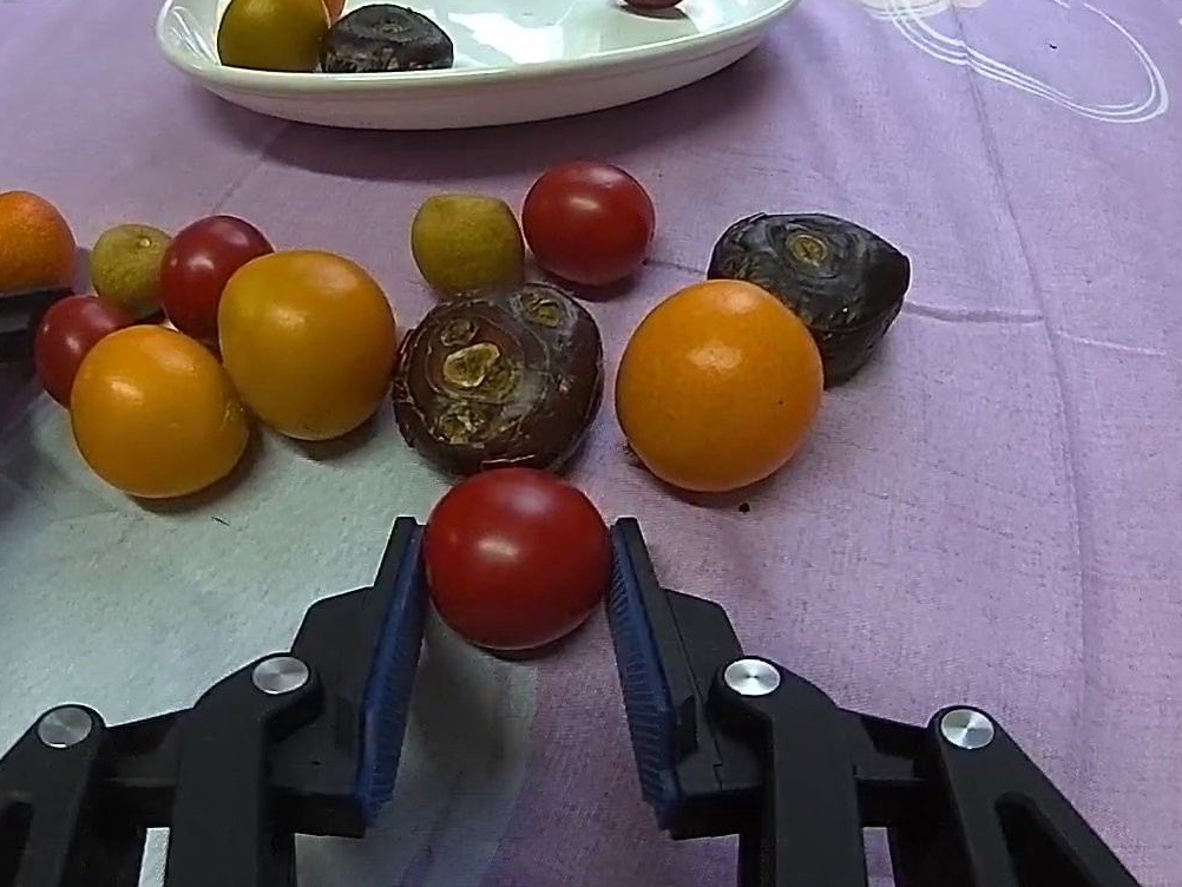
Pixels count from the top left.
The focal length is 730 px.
> What's the depth of the red tomato in this frame in millimetres? Digits only.
105
> Give the depth of the plate relative to the camera. In millimetres, please. Digits only.
185
> What does the red tomato measure across in millimetres? Digits only.
29
